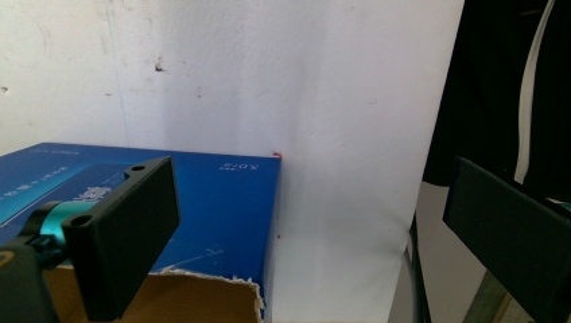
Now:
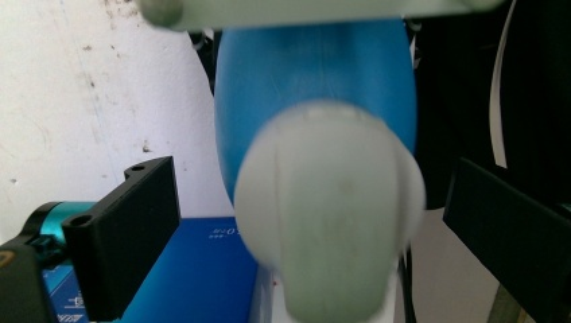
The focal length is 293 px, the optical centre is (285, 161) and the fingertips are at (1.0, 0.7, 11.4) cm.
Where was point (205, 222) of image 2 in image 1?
[215, 157]
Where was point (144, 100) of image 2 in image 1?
[164, 9]
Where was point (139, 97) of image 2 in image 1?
[159, 5]
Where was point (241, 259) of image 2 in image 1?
[256, 189]
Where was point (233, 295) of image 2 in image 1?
[249, 217]
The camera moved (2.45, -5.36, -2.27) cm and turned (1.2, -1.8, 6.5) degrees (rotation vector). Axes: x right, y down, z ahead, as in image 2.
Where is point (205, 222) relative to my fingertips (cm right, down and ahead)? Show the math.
Same point in image 1: (215, 157)
Lens distortion: small
Without the rotation = (215, 157) rotated by (-1.2, 1.8, -6.5) degrees = (225, 171)
Parallax in y = 171 - 222 = -51 px
Pixels from centre = 171 - 161 = 10 px
Depth = (focal length × move down - pixels from centre × move ahead) / parallax = (293 × (-5.36) - 10 × (-2.27)) / (-51) = (-1570.48 - (-22.7)) / (-51) = -1547.78 / (-51) = 30.3 cm
Right of the camera = (x - centre x) × depth / focal length = (205 - 285) × 30.3 / 293 = -8.3 cm
Down from the camera = (y - centre y) × depth / focal length = (222 - 161) × 30.3 / 293 = 6.3 cm
Offset = (right, down, depth) - fingertips = (-8.3, 6.3, 30.3) - (1.0, 0.7, 11.4) = (-9.3, 5.6, 18.9) cm
Would the fingertips close on that exact spot? no
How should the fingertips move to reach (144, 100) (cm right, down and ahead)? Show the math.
Same point in image 1: (164, 9)
Lens distortion: small
Without the rotation = (164, 9) rotated by (-1.2, 1.8, -6.5) degrees = (160, 32)
Parallax in y = 32 - 100 = -68 px
Pixels from centre = 32 - 161 = -129 px
Depth = (focal length × move down - pixels from centre × move ahead) / parallax = (293 × (-5.36) - (-129) × (-2.27)) / (-68) = (-1570.48 - 292.83) / (-68) = -1863.31 / (-68) = 27.4 cm
Right of the camera = (x - centre x) × depth / focal length = (144 - 285) × 27.4 / 293 = -13.2 cm
Down from the camera = (y - centre y) × depth / focal length = (100 - 161) × 27.4 / 293 = -5.7 cm
Offset = (right, down, depth) - fingertips = (-13.2, -5.7, 27.4) - (1.0, 0.7, 11.4) = (-14.2, -6.4, 16.0) cm
Would the fingertips close on that exact spot? no
